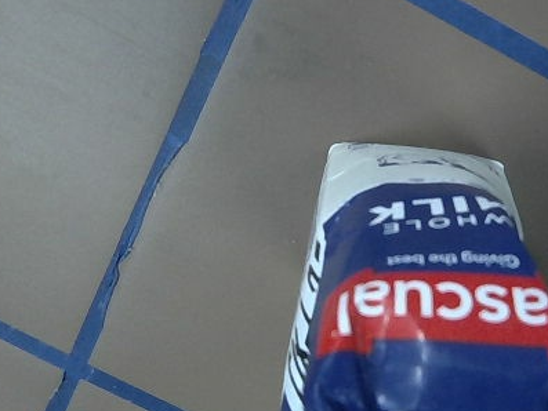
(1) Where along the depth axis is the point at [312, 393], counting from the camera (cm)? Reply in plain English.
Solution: I'd say 11.4 centimetres.
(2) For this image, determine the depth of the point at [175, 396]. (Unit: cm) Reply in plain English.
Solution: I'd say 33.7 centimetres.
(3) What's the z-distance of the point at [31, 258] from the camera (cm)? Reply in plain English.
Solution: Estimated at 32.5 centimetres.
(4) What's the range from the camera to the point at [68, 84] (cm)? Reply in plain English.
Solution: The camera is 29.2 centimetres from the point at [68, 84].
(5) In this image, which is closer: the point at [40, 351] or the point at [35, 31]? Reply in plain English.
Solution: It's the point at [35, 31].
